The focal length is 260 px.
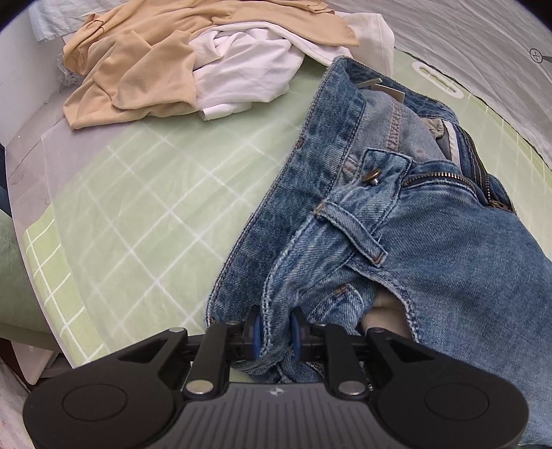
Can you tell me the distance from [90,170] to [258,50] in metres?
0.22

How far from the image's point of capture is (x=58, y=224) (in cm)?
19.7

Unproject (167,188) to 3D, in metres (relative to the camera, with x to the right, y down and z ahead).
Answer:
(-0.095, -0.055, 0.208)

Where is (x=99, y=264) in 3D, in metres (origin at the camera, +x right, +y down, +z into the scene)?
(-0.150, 0.012, 0.184)

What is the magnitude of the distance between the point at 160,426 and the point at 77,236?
228mm

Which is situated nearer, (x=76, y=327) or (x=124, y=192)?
(x=76, y=327)

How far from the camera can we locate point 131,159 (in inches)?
8.69

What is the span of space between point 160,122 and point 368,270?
0.25 meters

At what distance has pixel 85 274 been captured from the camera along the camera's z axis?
0.593 ft

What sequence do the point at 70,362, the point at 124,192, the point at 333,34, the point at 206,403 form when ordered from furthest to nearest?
1. the point at 333,34
2. the point at 124,192
3. the point at 70,362
4. the point at 206,403

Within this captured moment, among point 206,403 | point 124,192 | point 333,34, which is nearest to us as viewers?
point 206,403

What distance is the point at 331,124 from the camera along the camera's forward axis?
17.9 cm

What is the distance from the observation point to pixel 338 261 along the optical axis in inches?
6.23

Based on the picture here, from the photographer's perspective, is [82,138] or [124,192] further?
[82,138]

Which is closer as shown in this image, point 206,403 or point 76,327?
point 206,403

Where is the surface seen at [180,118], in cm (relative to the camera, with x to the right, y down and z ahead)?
(-10.2, -14.2, 23.8)

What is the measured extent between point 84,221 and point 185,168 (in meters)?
0.11

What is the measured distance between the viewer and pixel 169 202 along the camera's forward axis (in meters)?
0.20

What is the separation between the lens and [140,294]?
17.7 centimetres

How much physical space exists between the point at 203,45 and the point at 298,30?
0.382ft

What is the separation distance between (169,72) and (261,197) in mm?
184

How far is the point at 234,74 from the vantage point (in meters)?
0.20

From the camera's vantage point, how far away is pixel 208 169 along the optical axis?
214mm
